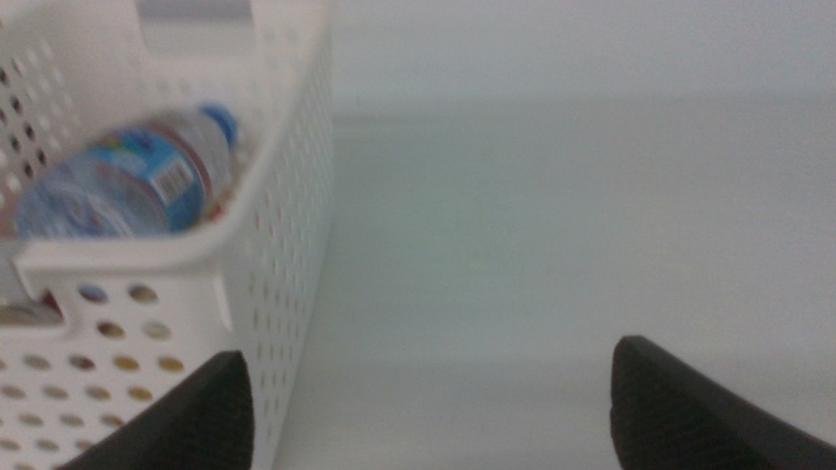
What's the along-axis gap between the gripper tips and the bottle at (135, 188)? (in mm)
Approx. 199 millimetres.
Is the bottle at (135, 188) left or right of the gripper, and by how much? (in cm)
Left 15.1 centimetres.
